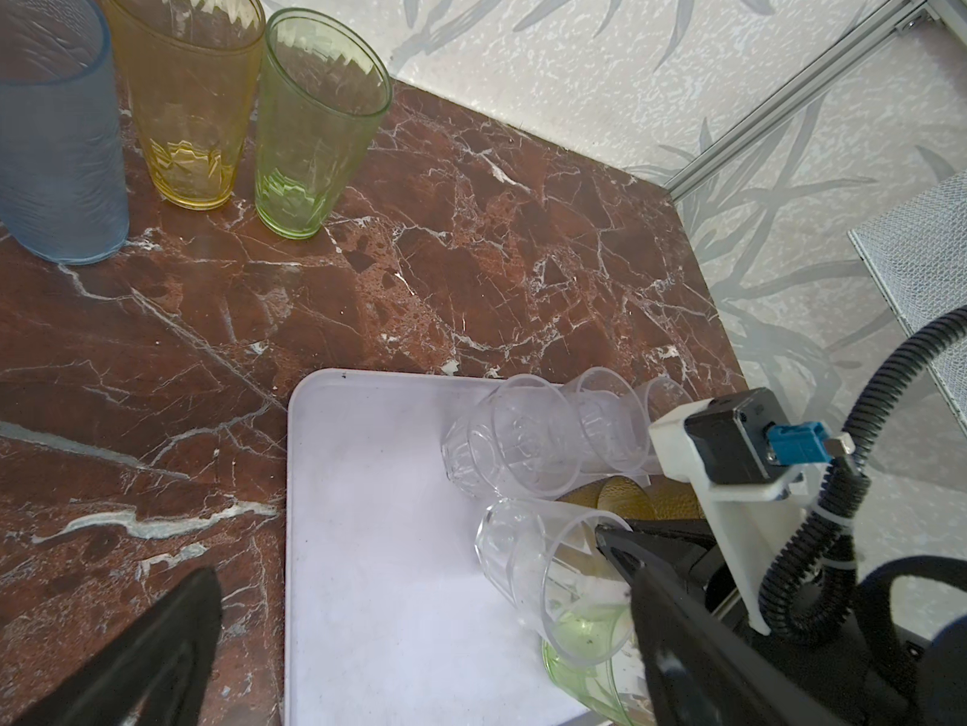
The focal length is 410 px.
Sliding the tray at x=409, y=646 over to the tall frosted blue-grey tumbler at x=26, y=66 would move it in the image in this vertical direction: up.
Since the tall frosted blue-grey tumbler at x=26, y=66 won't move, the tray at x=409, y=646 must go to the left in the image to meet it.
